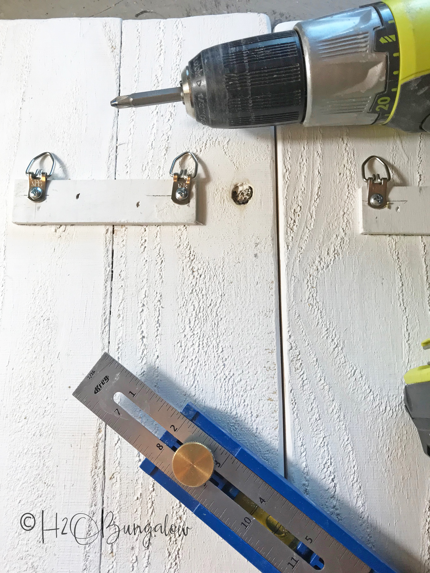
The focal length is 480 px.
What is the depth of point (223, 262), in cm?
25.1
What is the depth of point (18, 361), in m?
0.246
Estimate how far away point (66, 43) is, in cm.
27.6
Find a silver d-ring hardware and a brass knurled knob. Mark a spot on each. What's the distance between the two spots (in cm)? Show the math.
Silver d-ring hardware: at (182, 181), depth ≈ 25.3 cm
Brass knurled knob: at (193, 464), depth ≈ 21.3 cm
Difference in the image plane ≈ 13.5 cm
Depth difference = 25.3 - 21.3 = 4.0 cm
Straight-line distance = √(difference in the image plane² + depth difference²) = √(13.5² + 4.0²) = 14.1 cm
